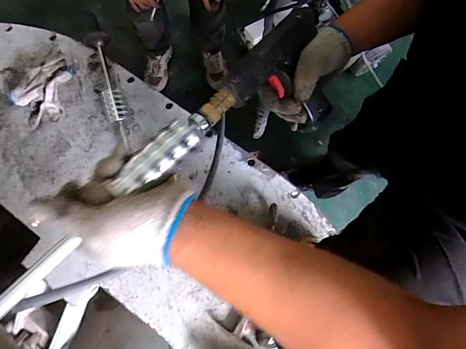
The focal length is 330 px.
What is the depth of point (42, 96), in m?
0.922
